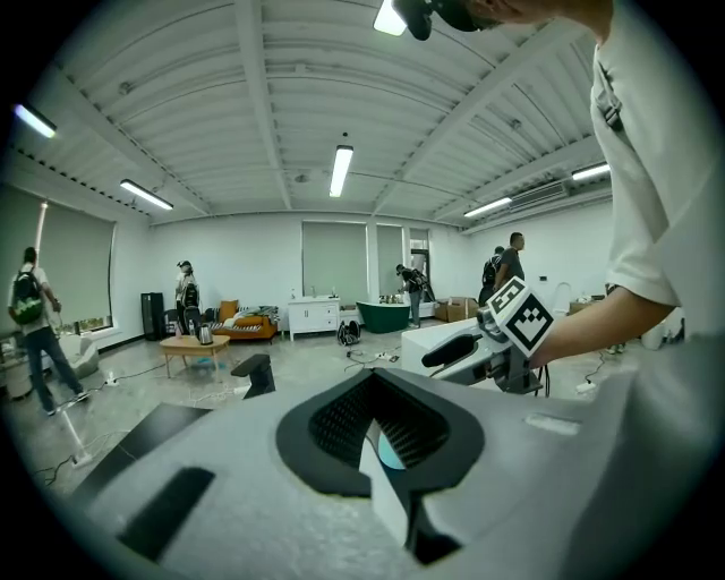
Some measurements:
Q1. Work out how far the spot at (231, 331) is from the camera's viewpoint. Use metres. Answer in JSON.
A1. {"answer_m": 2.54}

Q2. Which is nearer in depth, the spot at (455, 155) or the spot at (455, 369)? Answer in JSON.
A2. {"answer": "spot at (455, 369)"}

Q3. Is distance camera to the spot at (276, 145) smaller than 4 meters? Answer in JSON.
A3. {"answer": true}

